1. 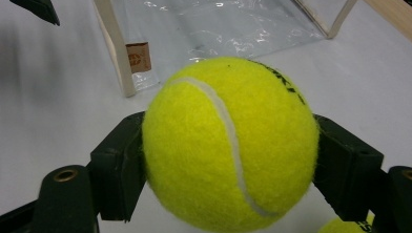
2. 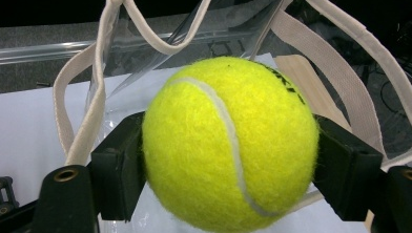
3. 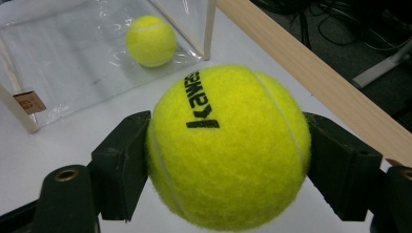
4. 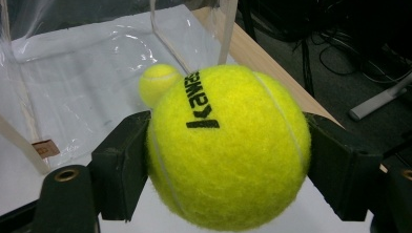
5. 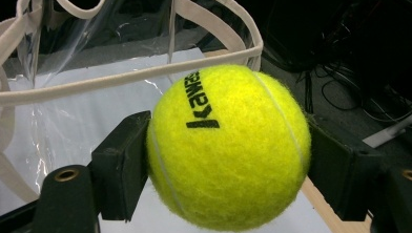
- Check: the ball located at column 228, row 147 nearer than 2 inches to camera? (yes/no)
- No
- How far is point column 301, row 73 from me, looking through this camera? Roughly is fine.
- 64 inches from the camera.
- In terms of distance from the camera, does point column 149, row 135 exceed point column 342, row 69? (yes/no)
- No
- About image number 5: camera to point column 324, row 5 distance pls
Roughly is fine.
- About 50 inches.
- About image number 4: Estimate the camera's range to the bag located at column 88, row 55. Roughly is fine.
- Somewhere near 15 inches.
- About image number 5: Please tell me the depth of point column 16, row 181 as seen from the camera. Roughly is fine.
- Approximately 7 inches.
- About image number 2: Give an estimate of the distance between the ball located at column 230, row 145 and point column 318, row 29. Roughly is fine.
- I'd say 9 inches.
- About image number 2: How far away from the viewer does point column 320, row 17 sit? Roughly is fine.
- About 9 inches from the camera.
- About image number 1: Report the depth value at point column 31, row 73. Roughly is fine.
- 9 inches or so.
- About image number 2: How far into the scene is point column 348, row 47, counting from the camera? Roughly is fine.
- Approximately 9 inches.
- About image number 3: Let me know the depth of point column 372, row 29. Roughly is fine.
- It's 59 inches away.
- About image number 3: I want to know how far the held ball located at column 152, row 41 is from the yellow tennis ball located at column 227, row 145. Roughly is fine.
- I'd say 10 inches.
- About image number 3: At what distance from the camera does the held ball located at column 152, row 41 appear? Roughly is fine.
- That's 11 inches.
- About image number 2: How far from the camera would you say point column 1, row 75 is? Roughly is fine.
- Approximately 42 inches.
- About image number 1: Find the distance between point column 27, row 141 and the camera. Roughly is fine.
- Depth: 8 inches.
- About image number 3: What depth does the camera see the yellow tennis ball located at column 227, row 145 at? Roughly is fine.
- The camera is 3 inches from the yellow tennis ball located at column 227, row 145.
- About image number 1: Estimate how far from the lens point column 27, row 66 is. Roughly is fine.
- Looks like 9 inches.
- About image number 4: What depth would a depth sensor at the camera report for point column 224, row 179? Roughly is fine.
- Close to 3 inches.
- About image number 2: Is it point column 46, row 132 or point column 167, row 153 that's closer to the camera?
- Point column 167, row 153, it seems.
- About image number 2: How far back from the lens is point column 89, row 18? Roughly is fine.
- The camera is 43 inches from point column 89, row 18.
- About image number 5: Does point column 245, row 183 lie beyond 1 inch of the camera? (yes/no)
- Yes
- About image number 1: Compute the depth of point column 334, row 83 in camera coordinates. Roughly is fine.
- Around 9 inches.
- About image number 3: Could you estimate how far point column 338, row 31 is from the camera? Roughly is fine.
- Point column 338, row 31 sits about 58 inches away.
